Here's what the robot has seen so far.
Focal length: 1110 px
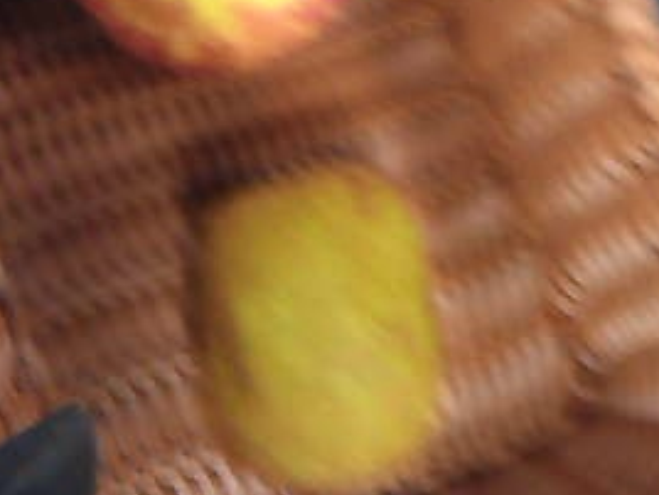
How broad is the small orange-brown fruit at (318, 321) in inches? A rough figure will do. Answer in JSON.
{"estimate_in": 2}

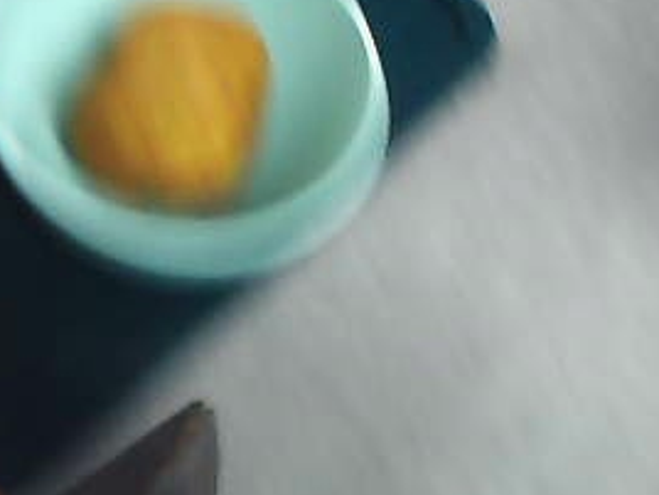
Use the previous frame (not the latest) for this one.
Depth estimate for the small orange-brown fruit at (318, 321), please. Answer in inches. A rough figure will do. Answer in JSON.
{"estimate_in": 9}

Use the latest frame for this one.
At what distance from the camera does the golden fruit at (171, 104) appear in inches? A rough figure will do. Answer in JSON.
{"estimate_in": 14}

